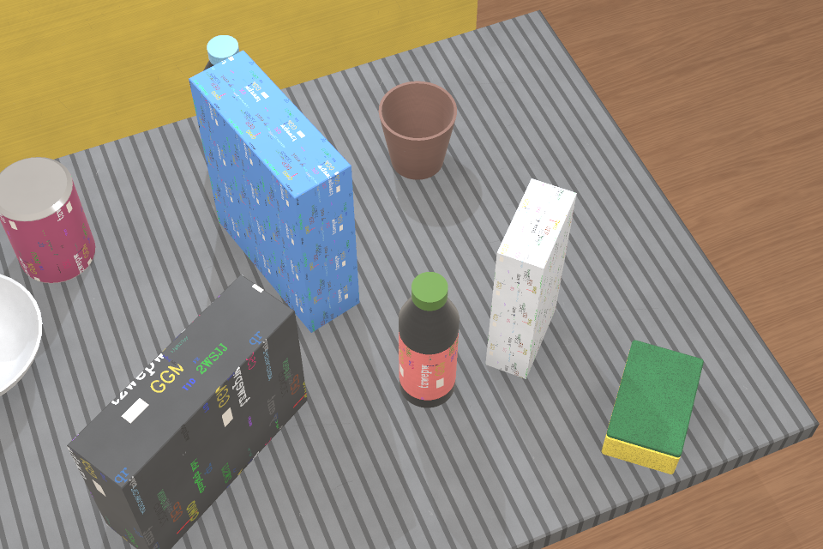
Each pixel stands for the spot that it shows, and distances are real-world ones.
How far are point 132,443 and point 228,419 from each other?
0.314 ft

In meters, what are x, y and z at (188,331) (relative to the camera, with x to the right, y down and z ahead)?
(-0.179, 0.046, 1.002)

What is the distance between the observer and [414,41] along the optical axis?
1.651 meters

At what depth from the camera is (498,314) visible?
1084 mm

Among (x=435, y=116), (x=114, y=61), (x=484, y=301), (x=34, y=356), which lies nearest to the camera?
(x=34, y=356)

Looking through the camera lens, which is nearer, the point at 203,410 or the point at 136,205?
the point at 203,410

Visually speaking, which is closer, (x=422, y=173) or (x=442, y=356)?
(x=442, y=356)

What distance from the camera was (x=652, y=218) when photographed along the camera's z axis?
1.258m

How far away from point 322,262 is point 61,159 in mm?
363

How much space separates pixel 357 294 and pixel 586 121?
13.12 inches

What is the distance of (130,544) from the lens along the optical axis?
1.064 metres

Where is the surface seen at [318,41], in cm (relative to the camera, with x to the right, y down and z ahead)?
(-11.8, -29.5, 157.9)

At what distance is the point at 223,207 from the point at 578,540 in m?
0.856

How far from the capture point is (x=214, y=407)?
0.984m

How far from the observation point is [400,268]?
122.4 cm

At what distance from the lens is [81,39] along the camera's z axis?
1.421 metres

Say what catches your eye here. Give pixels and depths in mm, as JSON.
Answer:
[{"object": "box", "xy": [279, 189], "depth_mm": 1029}]

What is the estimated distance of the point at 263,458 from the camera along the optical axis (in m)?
1.109
